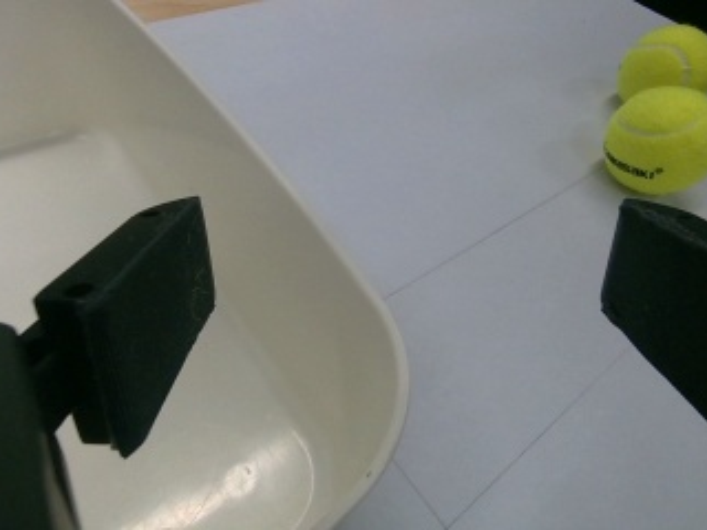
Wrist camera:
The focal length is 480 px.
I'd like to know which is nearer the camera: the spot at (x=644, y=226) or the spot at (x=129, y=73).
spot at (x=644, y=226)
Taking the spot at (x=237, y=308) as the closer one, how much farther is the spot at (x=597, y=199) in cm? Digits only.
8.8
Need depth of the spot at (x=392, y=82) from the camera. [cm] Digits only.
35.6
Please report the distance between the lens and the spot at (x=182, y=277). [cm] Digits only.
8.9
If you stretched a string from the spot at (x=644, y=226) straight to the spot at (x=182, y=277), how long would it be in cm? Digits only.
8.4
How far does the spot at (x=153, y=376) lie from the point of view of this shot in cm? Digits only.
7.9
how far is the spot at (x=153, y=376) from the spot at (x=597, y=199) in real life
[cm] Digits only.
30.0
